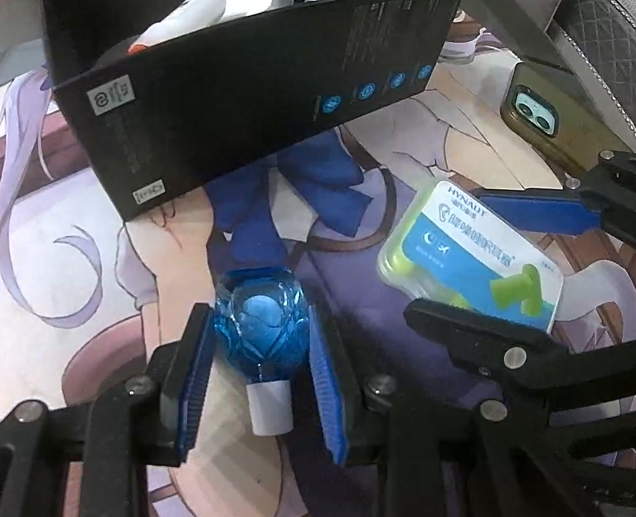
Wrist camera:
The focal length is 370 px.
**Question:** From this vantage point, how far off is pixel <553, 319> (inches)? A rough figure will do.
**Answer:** 5 inches.

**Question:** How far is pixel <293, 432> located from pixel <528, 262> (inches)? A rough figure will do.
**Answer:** 4 inches.

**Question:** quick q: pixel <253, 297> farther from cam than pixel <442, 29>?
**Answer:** No.

